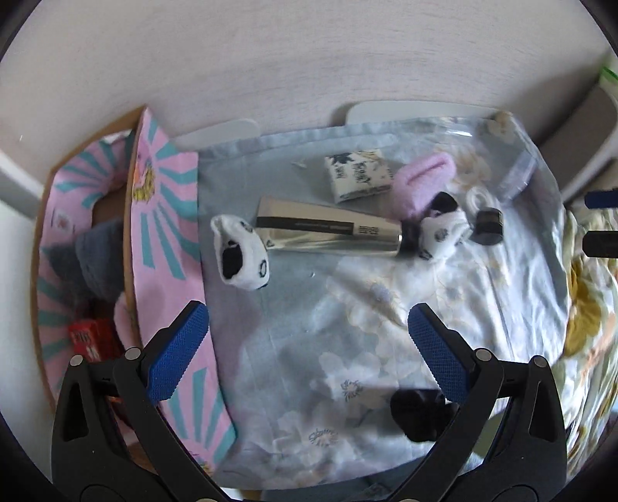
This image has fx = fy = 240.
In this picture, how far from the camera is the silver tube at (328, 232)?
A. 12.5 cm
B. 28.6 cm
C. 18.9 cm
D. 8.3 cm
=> C
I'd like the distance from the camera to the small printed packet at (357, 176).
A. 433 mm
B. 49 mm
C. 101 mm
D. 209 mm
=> D
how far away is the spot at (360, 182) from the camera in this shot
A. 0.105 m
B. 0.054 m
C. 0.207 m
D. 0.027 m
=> C
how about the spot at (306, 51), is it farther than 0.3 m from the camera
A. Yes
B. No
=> B
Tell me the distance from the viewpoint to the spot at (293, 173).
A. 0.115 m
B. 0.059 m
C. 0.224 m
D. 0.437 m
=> C
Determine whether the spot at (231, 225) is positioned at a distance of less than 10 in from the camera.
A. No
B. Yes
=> B
